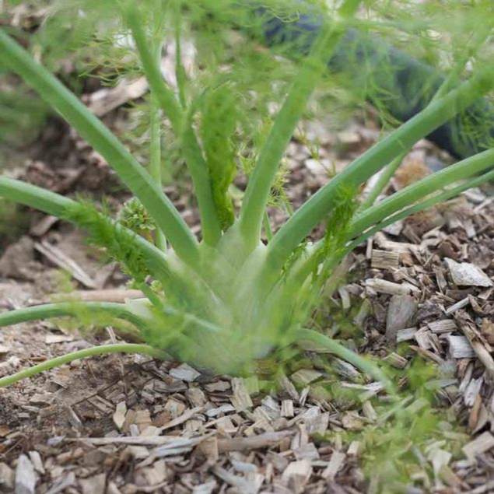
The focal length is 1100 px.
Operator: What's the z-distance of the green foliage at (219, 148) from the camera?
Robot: 76.7 centimetres.
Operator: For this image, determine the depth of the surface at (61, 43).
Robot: 79.5 centimetres.
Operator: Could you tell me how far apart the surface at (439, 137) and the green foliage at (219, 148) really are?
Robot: 40.4 centimetres.
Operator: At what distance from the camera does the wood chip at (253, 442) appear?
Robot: 76.4 centimetres.
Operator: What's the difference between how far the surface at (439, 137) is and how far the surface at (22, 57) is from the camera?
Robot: 40.8 centimetres.
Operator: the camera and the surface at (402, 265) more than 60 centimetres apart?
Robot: Yes.
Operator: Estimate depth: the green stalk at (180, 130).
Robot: 74.4 centimetres.
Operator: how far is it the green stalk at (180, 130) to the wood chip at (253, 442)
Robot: 22.1 centimetres.
